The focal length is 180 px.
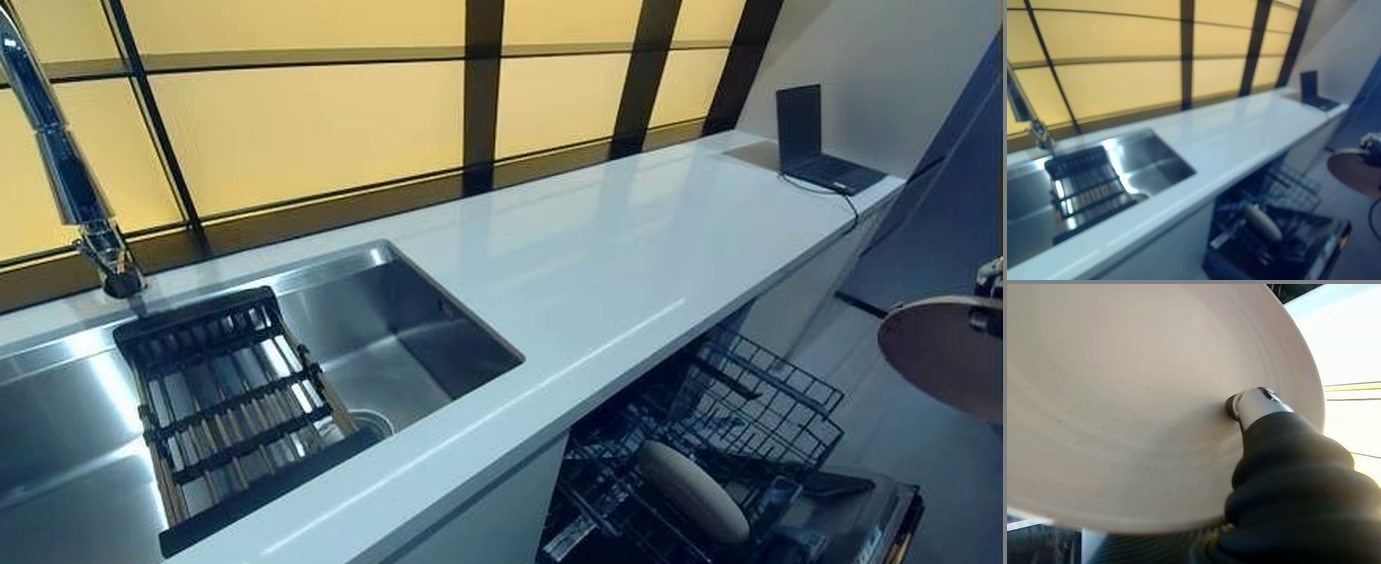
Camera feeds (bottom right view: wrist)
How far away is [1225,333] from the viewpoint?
0.147 meters

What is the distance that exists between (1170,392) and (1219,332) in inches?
2.78

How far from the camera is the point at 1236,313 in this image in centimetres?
14.7

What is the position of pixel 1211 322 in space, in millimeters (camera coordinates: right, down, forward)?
(18, -85, 145)

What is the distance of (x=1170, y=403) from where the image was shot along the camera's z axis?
11.8cm

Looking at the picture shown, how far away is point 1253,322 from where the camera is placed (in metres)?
0.147

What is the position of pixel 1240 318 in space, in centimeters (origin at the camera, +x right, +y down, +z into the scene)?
(4.2, -8.9, 14.8)

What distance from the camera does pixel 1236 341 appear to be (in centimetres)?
14.6

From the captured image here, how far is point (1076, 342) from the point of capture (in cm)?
10.2

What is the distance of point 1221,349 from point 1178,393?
5.5cm

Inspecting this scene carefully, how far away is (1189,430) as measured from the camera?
114mm

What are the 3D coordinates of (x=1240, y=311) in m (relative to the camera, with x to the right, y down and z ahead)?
(0.041, -0.095, 0.147)

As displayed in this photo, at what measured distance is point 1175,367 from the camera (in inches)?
4.99

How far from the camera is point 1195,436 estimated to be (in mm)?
113
